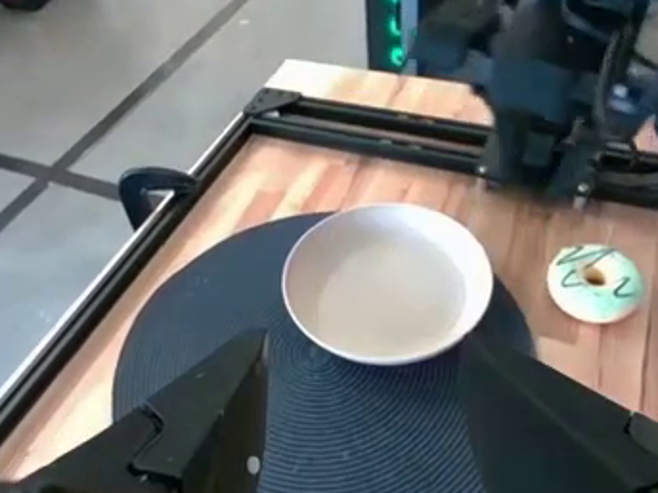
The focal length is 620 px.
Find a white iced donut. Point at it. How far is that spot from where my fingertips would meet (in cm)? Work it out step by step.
Where the fingertips would meet: pixel (378, 363), depth ≈ 11.0 cm
White iced donut: pixel (593, 279), depth ≈ 58.4 cm
Forward = object depth - fingertip depth = 58.4 - 11.0 = 47.4 cm
Right of the fingertips ≈ 24.9 cm
Down from the fingertips ≈ 0.4 cm
Straight-line distance = √(forward² + right² + down²) = √(47.4² + 24.9² + 0.4²) = 53.5 cm
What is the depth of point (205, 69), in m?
2.685
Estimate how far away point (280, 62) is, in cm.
268.5
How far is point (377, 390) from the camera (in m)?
0.547
